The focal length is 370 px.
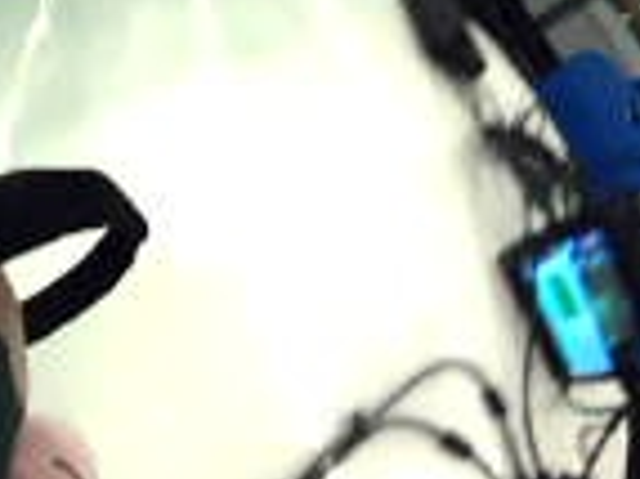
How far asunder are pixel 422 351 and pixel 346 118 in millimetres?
197

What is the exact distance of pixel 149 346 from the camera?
0.540 feet

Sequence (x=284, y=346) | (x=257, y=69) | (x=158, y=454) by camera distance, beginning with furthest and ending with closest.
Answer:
(x=257, y=69), (x=284, y=346), (x=158, y=454)

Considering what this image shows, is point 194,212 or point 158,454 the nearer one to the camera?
point 158,454

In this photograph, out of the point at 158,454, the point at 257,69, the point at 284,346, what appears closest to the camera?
the point at 158,454

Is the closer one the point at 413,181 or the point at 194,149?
the point at 194,149

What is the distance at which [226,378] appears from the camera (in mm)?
176

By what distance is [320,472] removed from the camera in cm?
17.2

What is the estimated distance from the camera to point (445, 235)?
0.297 meters

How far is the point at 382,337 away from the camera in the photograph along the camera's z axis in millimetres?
232

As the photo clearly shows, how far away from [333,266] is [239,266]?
6.2 centimetres

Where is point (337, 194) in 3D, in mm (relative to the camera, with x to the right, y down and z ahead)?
(12, -32, 264)

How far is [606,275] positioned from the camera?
9.87 inches

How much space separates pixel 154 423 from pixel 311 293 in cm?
11.6

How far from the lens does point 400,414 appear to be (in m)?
0.215

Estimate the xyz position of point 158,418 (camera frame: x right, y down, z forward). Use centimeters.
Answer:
(-8.0, 8.0, 15.1)

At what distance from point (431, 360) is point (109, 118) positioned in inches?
10.64

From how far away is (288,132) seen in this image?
0.266 metres

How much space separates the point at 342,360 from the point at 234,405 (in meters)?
0.072

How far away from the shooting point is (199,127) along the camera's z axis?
9.06 inches

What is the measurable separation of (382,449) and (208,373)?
0.383ft

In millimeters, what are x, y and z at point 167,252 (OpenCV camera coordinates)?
(-82, 4, 189)
